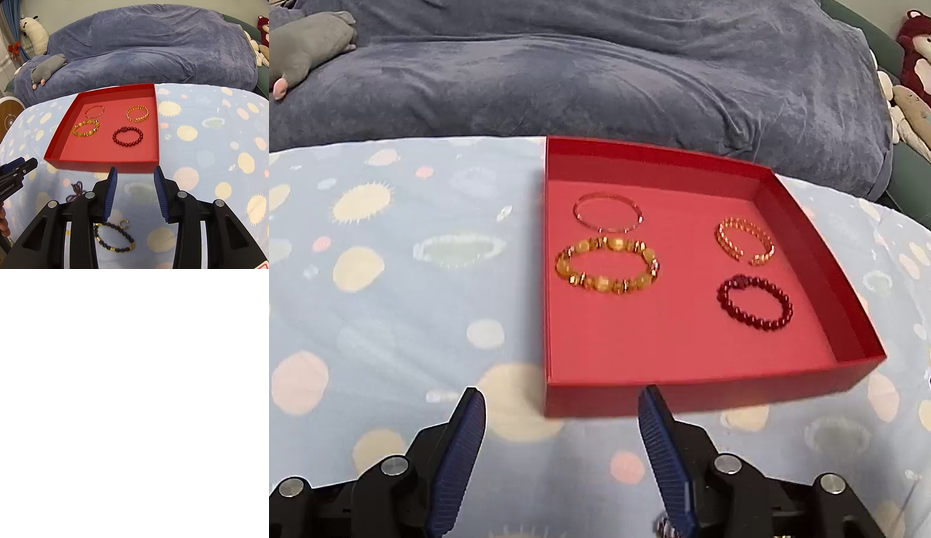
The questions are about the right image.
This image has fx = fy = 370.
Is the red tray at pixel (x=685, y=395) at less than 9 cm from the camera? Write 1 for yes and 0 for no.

0

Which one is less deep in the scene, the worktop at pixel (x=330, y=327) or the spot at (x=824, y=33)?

The worktop at pixel (x=330, y=327).

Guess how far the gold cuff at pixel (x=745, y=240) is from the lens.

Approximately 34.4 cm.

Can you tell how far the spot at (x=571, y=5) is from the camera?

Approximately 94.4 cm.

